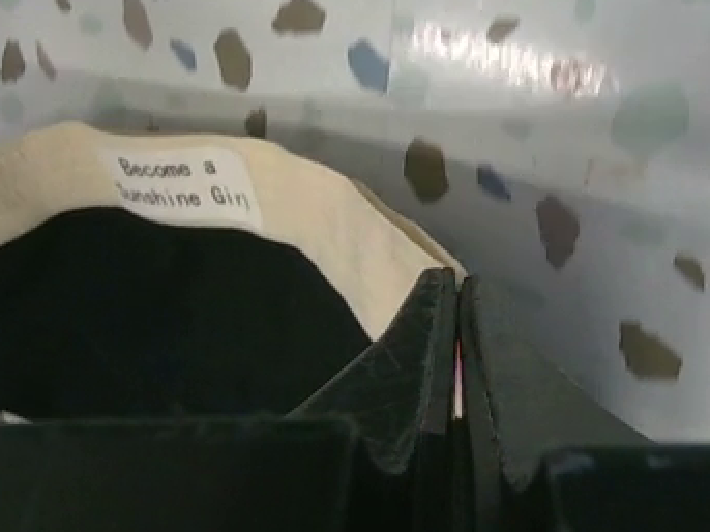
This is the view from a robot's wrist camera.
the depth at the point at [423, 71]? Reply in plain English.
The camera sees the point at [423, 71] at a depth of 21.3 cm.
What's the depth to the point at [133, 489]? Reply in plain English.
The z-distance from the camera to the point at [133, 489] is 3.5 cm.
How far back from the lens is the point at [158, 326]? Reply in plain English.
In this image, the depth of the point at [158, 326] is roughly 29.3 cm.
